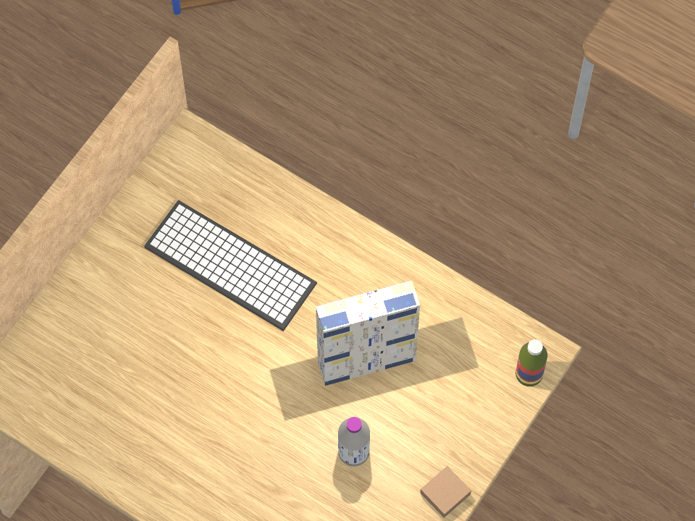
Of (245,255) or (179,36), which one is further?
(179,36)

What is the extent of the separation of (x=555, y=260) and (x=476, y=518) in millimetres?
721

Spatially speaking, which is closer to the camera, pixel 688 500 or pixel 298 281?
pixel 298 281

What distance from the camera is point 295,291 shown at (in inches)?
181.73

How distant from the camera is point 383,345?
174.30 inches

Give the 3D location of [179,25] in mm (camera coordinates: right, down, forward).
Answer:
(-451, -632, 5837)

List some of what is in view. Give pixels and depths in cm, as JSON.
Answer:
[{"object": "box", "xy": [367, 333], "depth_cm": 433.7}]

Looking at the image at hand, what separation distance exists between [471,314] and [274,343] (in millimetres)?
423

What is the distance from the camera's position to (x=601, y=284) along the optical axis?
5.538 metres

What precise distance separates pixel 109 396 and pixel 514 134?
162.1cm

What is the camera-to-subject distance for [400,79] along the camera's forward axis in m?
5.772

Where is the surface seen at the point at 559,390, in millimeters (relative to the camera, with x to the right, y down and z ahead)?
(529, 325, 5424)

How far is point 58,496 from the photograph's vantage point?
17.438ft

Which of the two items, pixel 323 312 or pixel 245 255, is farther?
pixel 245 255

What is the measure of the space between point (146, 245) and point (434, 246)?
113.1cm

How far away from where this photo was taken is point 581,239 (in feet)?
18.331

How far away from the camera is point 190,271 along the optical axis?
4634mm

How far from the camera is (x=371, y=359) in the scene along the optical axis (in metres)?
4.483
